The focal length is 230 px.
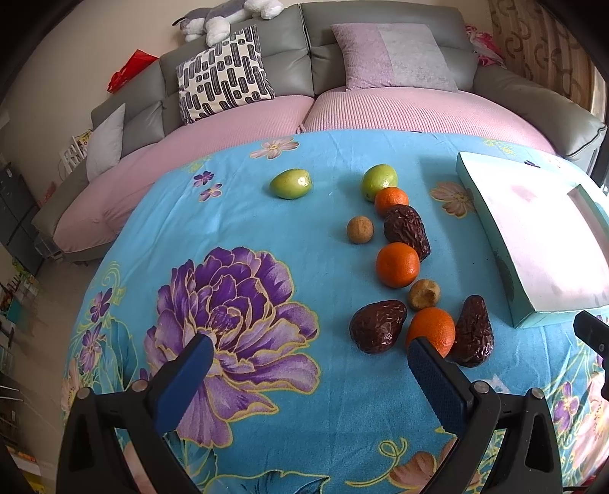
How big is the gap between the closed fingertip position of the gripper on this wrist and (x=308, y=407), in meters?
0.059

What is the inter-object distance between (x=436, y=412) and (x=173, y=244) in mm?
310

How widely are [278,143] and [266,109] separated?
1.142 ft

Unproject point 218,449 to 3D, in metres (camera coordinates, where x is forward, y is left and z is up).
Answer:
(0.122, 0.065, -0.131)

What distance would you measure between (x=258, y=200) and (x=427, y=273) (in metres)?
0.217

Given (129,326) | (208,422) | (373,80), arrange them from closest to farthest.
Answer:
(208,422), (129,326), (373,80)

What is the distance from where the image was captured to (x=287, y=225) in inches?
9.69

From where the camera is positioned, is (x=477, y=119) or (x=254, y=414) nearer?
(x=254, y=414)

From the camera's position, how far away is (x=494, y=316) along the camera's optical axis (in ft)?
0.470

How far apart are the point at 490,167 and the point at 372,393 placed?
321mm

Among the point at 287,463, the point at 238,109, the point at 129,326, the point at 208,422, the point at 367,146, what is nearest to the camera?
the point at 287,463

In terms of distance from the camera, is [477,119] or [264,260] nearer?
[264,260]

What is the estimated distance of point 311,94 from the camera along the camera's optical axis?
77.5 cm

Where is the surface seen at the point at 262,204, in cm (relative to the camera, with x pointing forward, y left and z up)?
(28.0, 5.7, 8.0)

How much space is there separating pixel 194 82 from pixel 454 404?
105.9 cm

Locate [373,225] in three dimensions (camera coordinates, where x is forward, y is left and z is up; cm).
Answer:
(20.9, -6.0, 4.0)

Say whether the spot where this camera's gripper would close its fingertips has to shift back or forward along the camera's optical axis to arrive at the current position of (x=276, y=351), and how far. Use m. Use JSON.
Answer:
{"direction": "forward", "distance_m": 0.036}

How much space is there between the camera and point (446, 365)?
76 mm

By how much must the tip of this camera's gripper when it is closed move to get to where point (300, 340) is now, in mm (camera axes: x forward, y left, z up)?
(38, 5, -19)

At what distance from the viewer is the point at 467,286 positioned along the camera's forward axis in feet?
0.540

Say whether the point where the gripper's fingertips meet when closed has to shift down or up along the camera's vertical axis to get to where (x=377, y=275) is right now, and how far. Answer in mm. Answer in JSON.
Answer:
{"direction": "up", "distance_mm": 29}

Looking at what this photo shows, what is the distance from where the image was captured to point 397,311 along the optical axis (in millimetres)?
150

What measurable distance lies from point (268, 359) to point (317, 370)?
0.038 meters

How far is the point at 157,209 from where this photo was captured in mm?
328

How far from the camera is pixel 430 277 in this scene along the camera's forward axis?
17.8cm

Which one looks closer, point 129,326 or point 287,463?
point 287,463

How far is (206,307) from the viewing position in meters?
0.197
